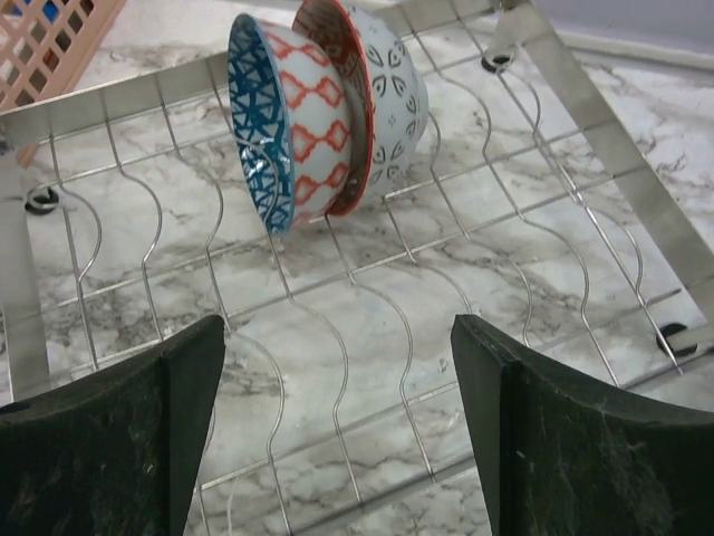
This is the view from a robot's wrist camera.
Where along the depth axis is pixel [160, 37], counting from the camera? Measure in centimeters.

Estimated at 38.4 centimeters.

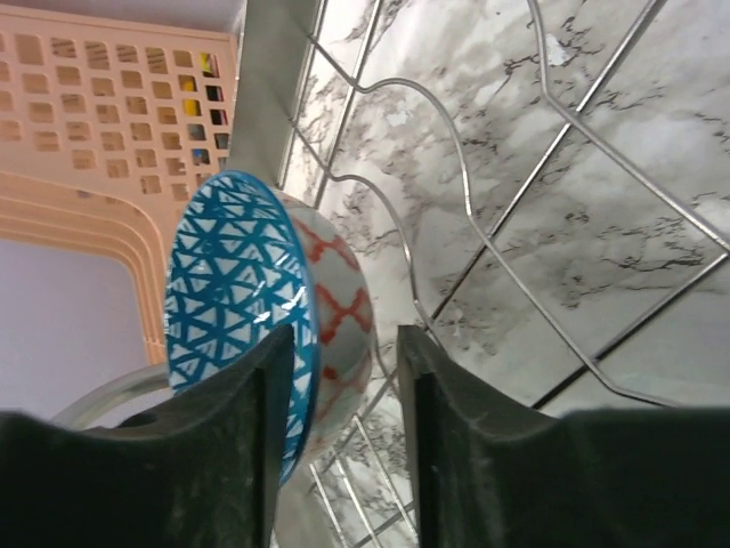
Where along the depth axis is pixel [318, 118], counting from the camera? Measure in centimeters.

Estimated at 28.6 centimeters.

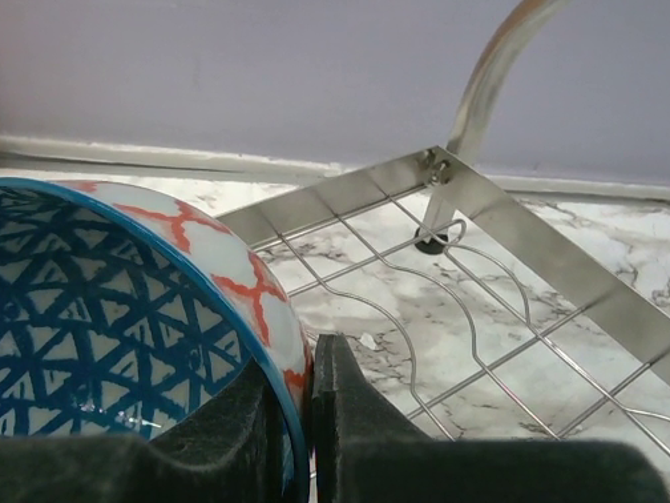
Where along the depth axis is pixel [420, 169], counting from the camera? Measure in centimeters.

Estimated at 32.2 centimeters.

